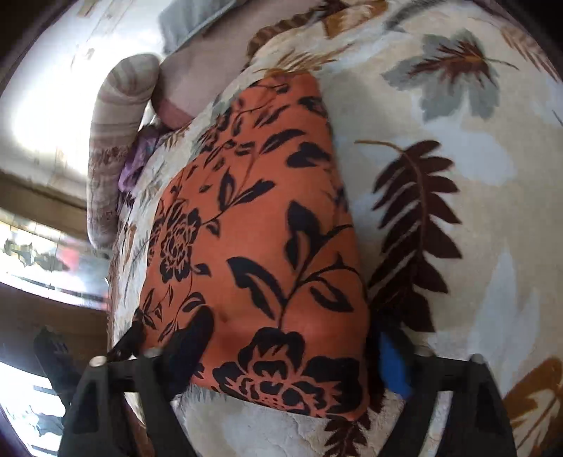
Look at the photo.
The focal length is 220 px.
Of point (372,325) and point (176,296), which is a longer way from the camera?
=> Looking at point (372,325) and point (176,296), the one further back is point (176,296).
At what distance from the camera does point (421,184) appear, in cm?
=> In this image, the depth of point (421,184) is roughly 10 cm.
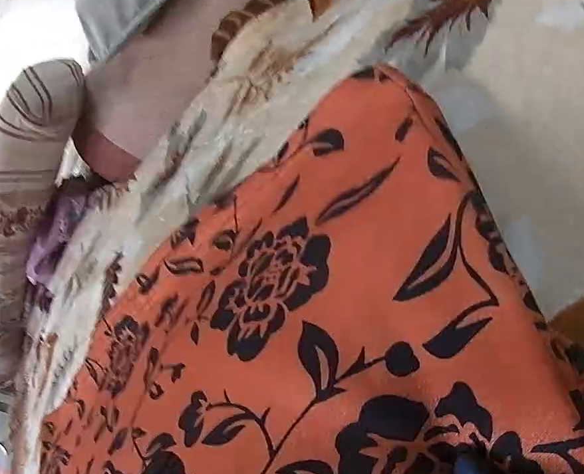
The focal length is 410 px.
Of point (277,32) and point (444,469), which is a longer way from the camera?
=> Looking at point (277,32) and point (444,469), the one further back is point (277,32).
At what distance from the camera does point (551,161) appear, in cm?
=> In this image, the depth of point (551,161) is roughly 14 cm.
